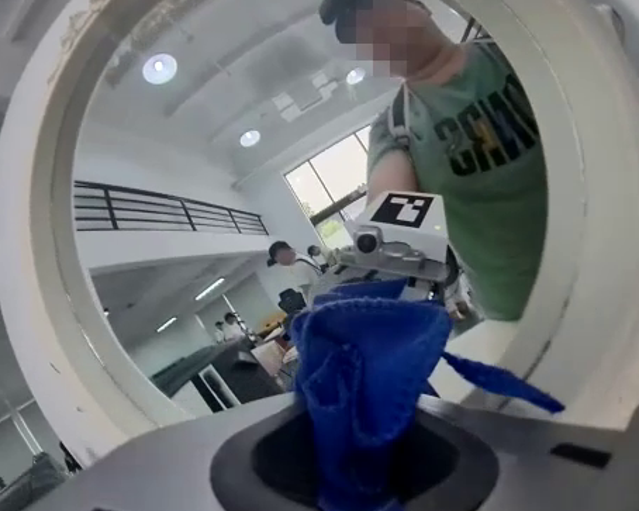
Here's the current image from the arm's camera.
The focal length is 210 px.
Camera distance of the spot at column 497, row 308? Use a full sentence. Looking through the camera, the spot at column 497, row 308 is about 0.429m away.
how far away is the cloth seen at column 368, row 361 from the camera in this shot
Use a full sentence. The depth at the cloth seen at column 368, row 361 is 0.077m.
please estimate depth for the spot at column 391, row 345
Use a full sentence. In camera coordinates, the spot at column 391, row 345 has a depth of 0.076m.
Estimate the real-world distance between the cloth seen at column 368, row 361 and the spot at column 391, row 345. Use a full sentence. The distance of the cloth seen at column 368, row 361 from the spot at column 391, row 345 is about 0.012m.
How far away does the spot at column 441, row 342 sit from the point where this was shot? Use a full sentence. In this image, the depth of the spot at column 441, row 342 is roughly 0.071m.
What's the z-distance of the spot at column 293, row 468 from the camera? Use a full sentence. The depth of the spot at column 293, row 468 is 0.062m.
